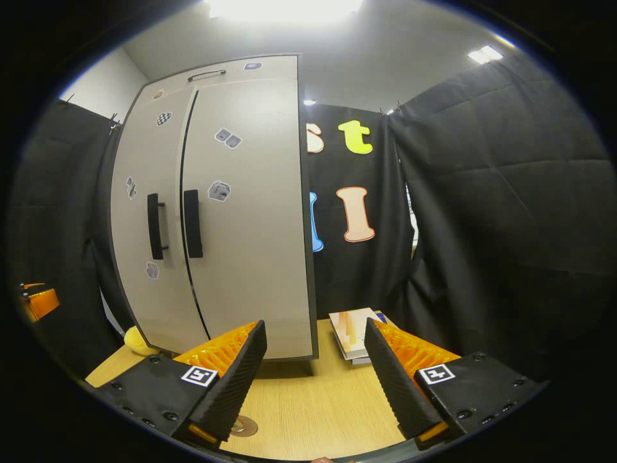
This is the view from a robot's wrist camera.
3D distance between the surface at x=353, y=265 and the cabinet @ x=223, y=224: 776 millimetres
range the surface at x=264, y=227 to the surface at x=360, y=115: 1203 millimetres
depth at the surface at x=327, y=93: 1104 millimetres
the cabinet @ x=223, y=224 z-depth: 347 millimetres
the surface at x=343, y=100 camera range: 1126 millimetres
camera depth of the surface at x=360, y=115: 1109 millimetres
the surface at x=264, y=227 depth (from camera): 376 millimetres
